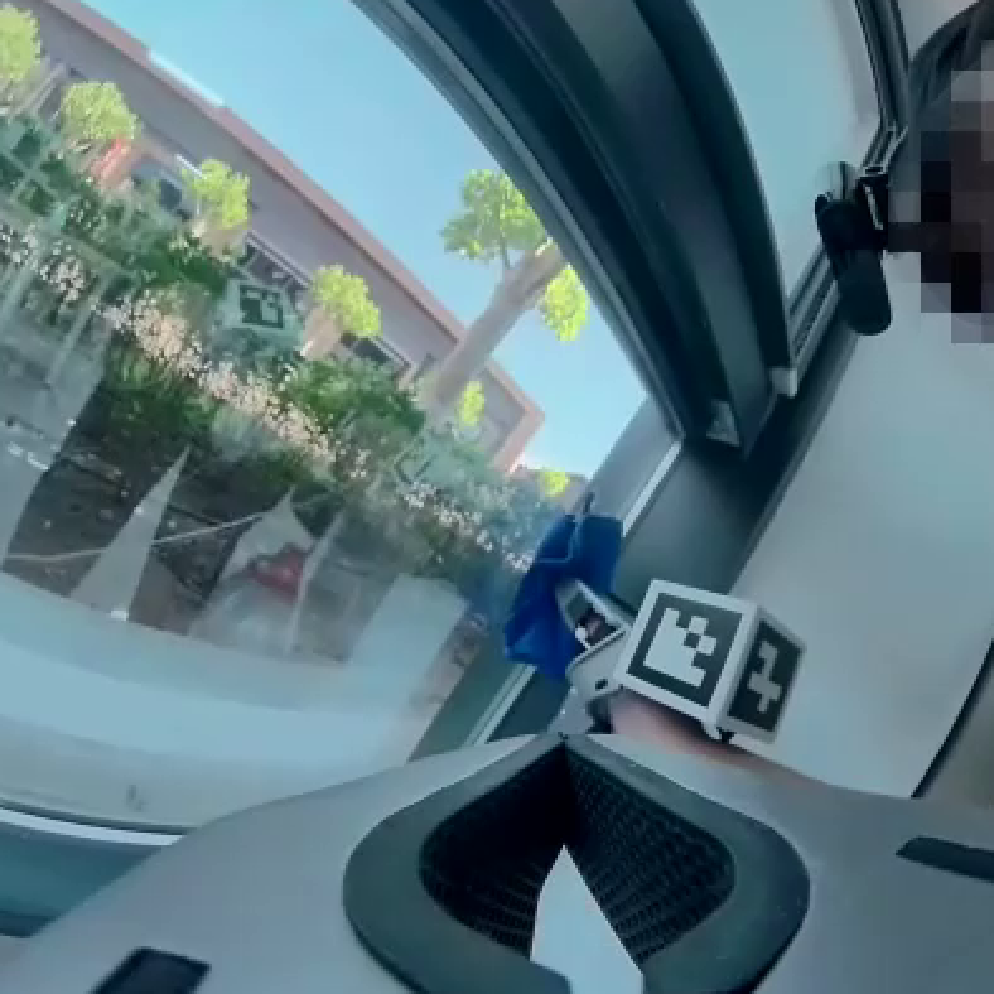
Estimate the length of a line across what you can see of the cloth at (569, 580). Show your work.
True span: about 14.5 cm
Edge pixels: (527, 665), (602, 516)
Apparent span = sqrt((602 - 527)^2 + (665 - 516)^2) = 167 px
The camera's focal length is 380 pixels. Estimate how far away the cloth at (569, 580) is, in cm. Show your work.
Distance from the camera = focal length * true span / apparent span = 380 * 14.5 / 167 = 33.0 cm
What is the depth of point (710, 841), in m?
0.06
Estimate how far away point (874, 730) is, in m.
0.24
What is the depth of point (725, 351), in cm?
27.8
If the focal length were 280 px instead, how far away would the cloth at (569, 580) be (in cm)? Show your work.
Distance from the camera = focal length * true span / apparent span = 280 * 14.5 / 167 = 24.3 cm
